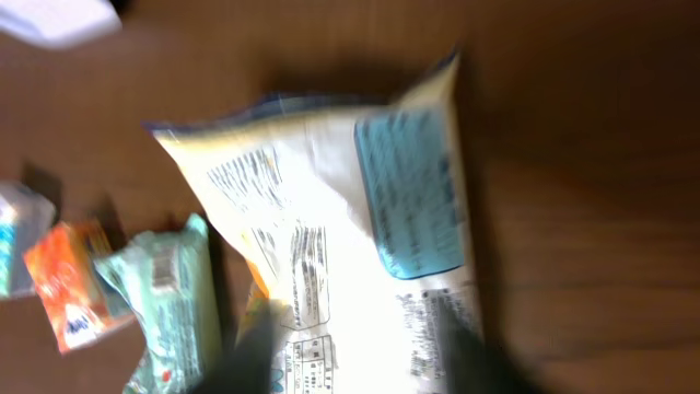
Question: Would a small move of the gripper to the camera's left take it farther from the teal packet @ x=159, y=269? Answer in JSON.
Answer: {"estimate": "no"}

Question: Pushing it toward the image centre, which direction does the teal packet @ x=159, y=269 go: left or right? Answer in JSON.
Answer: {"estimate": "right"}

